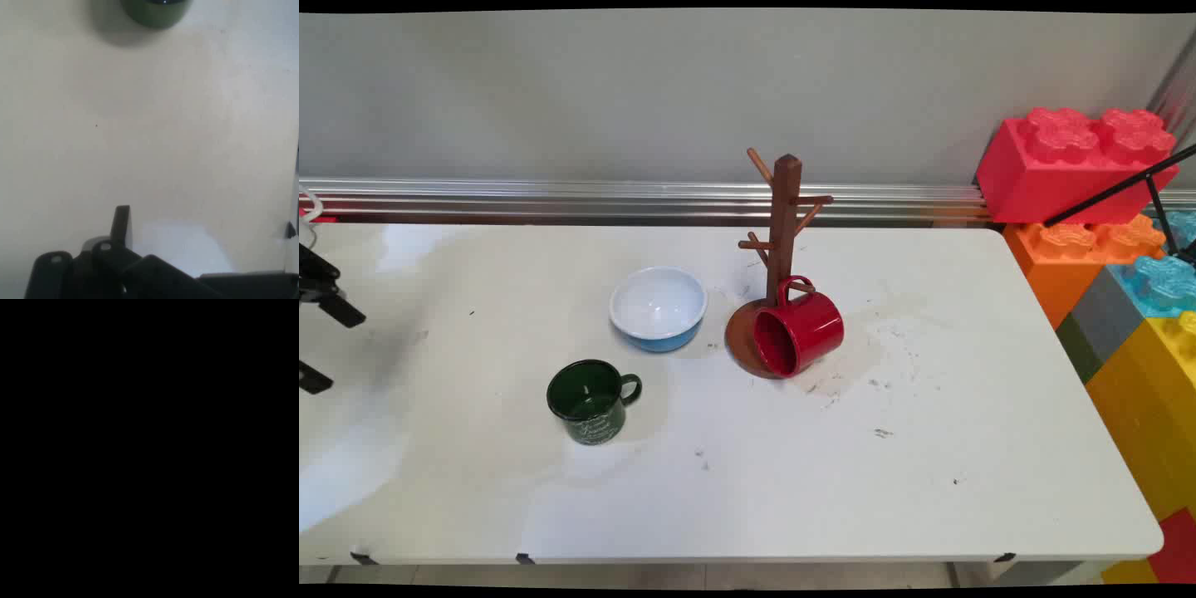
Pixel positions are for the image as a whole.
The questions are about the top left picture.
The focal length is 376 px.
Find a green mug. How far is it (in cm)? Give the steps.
Position in the image: (155, 9)
Opposite edges: (126, 14), (184, 14)
Span in pixels = 184 − 126 = 58 px
Actual span ≈ 6.0 cm
Distance from the camera = focal length × actual span / span in pixels = 376 × 6.0 / 58 = 38.9 cm
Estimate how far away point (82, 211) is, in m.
0.386
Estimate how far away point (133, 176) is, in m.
0.392
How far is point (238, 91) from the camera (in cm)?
40.7
